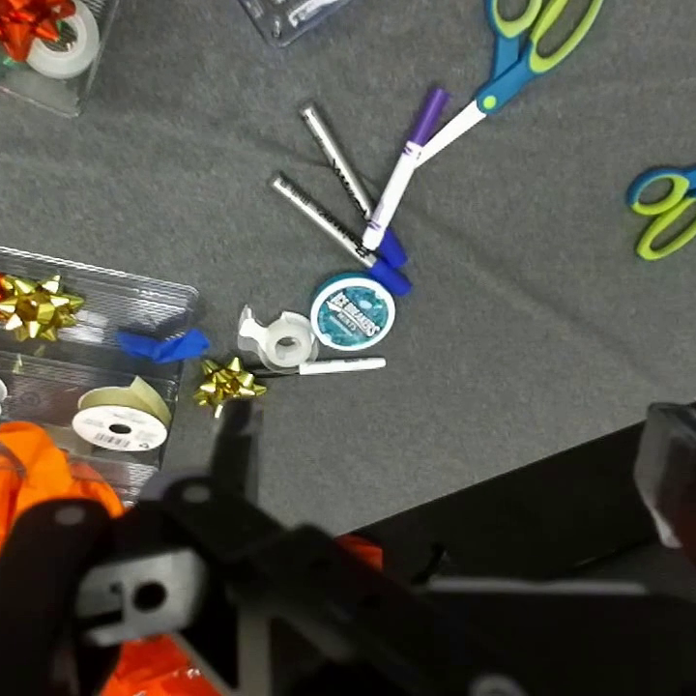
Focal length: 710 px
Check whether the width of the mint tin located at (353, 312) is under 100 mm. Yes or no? yes
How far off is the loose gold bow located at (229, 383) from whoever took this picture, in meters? The camera is 0.682 m from the loose gold bow located at (229, 383).
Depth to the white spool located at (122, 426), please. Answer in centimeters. Roughly 62.7 cm from the viewpoint.
